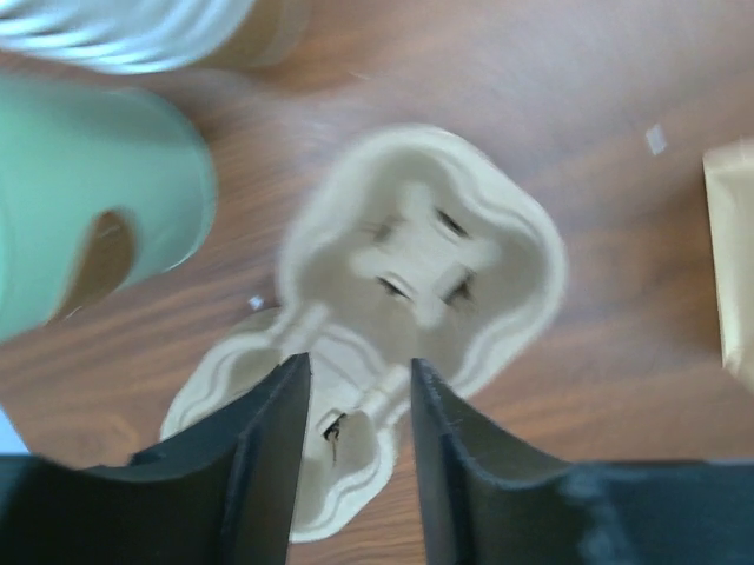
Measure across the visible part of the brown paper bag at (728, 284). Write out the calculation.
Physical size: about 12.1 cm
Endpoints: (728, 146), (728, 370)
Size in pixels = 370 - 146 = 224 px
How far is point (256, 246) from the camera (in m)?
0.27
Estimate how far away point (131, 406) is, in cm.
31.6
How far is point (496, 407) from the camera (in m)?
0.28
